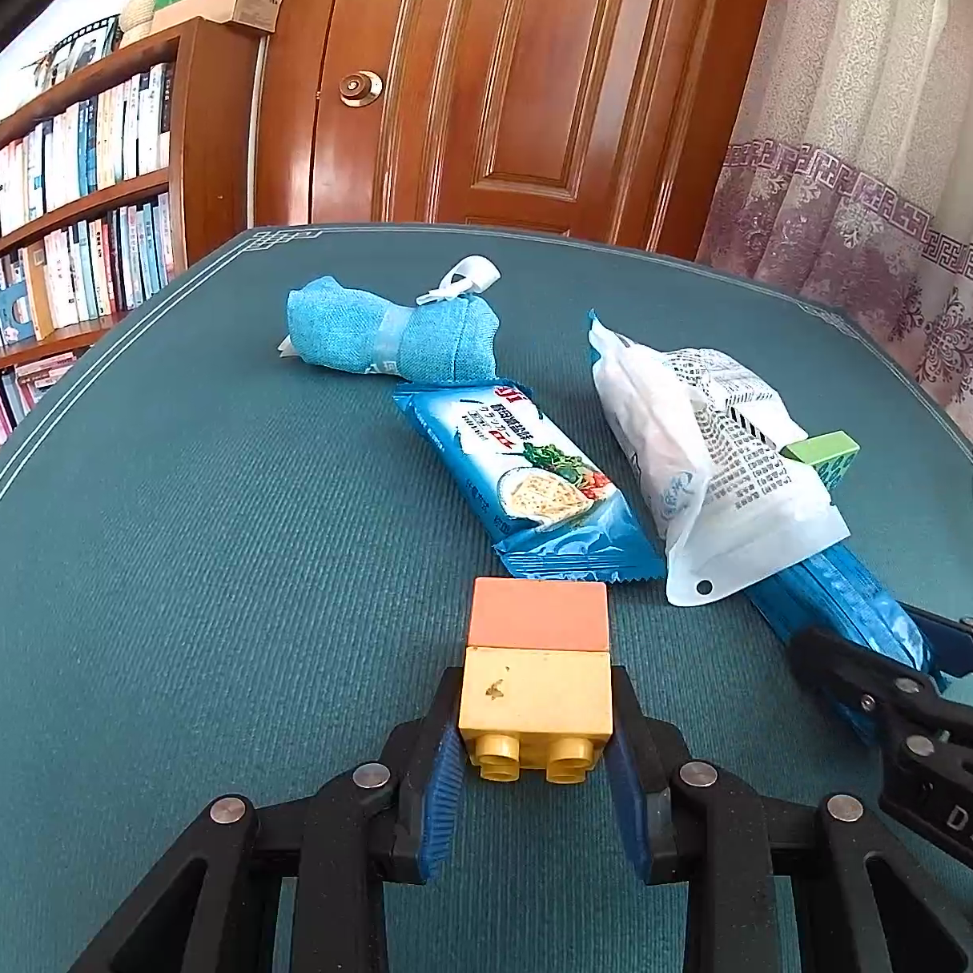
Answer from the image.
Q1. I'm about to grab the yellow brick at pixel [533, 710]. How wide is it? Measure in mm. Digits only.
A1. 31

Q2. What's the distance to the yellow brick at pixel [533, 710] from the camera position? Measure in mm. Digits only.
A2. 96

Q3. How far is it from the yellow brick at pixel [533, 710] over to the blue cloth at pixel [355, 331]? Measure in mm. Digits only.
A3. 187

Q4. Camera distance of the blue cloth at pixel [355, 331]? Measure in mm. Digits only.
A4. 199

